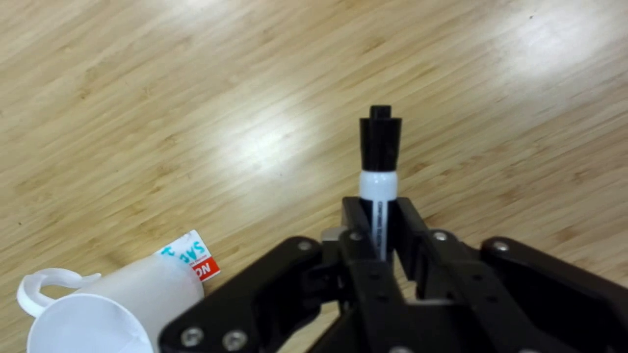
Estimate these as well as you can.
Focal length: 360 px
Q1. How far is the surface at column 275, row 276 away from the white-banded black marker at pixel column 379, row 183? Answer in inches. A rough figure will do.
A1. about 3 inches

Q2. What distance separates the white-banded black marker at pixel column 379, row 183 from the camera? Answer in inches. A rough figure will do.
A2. about 6 inches

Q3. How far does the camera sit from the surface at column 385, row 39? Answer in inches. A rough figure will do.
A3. about 9 inches

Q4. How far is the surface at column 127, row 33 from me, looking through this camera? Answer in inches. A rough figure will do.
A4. about 10 inches

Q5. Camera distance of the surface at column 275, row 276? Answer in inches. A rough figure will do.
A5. about 4 inches

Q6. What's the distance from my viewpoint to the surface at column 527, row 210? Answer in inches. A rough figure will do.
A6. about 10 inches

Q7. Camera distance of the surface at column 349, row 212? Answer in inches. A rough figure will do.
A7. about 6 inches

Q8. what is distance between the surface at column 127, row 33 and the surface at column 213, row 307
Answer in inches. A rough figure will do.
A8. about 9 inches

